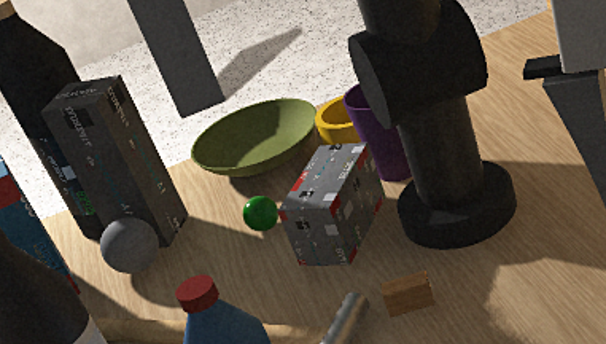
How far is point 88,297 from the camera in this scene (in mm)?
1136

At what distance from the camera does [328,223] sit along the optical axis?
991 mm

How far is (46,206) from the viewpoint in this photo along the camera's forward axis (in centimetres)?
285.3

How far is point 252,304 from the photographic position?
1.01 m

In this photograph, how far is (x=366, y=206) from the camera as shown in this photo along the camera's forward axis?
1.06m

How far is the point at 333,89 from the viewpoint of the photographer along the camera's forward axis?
2.92 m

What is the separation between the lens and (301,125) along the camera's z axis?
130.9cm
